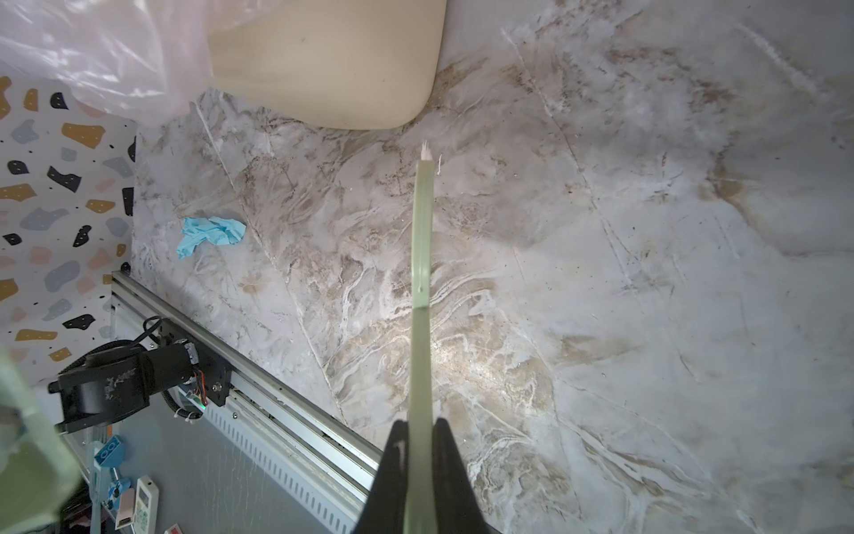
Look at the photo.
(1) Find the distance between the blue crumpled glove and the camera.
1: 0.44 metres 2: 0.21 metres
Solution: 1
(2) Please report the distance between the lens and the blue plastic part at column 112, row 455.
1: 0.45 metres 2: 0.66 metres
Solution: 2
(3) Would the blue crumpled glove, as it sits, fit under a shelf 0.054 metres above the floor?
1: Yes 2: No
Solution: 1
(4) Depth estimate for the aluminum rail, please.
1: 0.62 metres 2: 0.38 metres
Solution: 2
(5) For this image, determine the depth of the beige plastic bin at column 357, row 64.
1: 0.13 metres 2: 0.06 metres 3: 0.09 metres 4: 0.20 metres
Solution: 4
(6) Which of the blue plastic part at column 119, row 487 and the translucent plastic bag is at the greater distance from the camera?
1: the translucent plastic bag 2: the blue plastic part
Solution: 2
